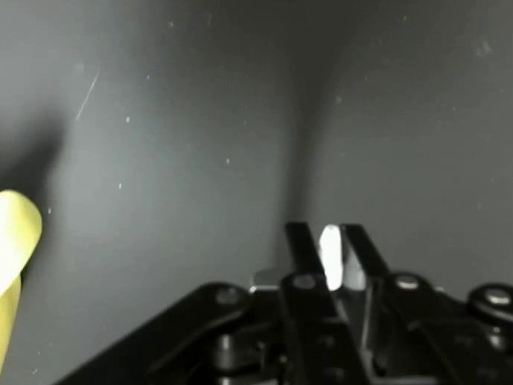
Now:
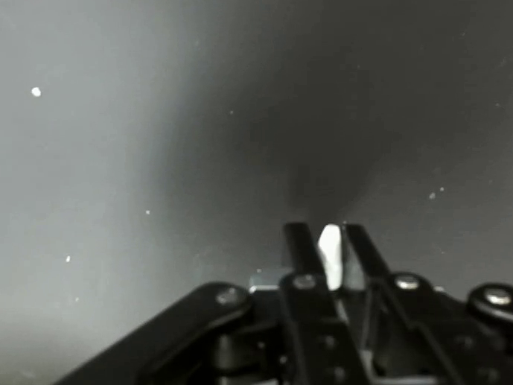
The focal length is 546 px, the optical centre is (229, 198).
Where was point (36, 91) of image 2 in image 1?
out of view
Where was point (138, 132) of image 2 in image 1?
out of view
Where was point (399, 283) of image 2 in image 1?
on the gripper
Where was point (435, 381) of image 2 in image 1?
on the gripper
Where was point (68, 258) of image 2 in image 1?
out of view
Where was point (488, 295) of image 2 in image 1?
on the gripper
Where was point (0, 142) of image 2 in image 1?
out of view
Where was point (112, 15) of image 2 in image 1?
out of view
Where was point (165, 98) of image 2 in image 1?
out of view
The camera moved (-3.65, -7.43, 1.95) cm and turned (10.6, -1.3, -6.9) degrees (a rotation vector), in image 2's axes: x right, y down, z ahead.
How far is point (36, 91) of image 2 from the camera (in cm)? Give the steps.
Same point in image 1: out of view, so can't triangulate
Depth by eye ≈ 17.8 cm
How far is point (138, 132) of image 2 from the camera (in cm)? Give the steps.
Same point in image 1: out of view, so can't triangulate
Depth by eye ≈ 18.5 cm
